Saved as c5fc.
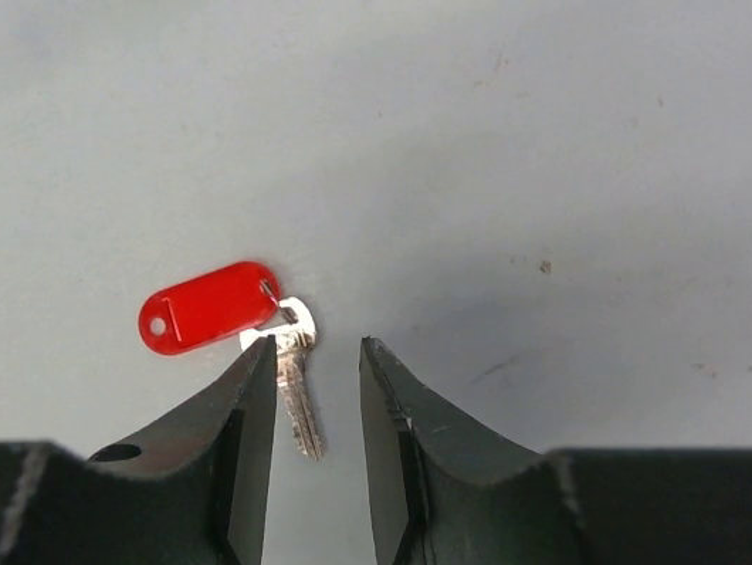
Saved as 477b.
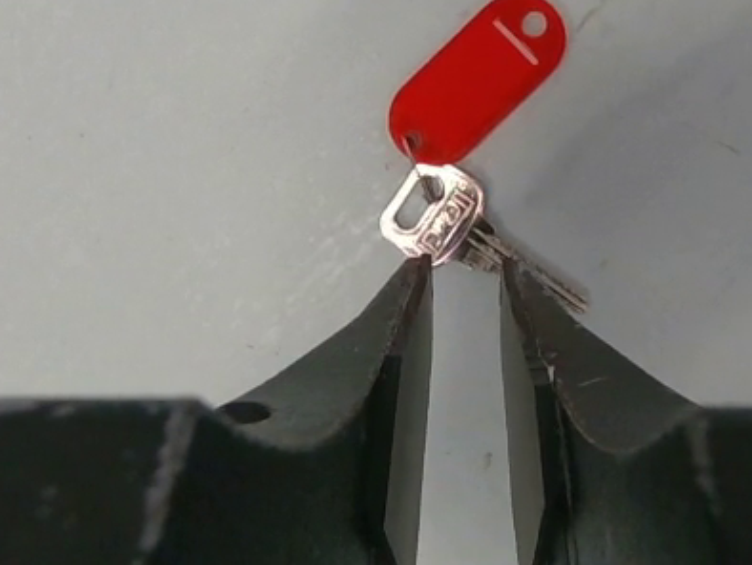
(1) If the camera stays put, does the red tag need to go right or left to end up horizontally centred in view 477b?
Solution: left
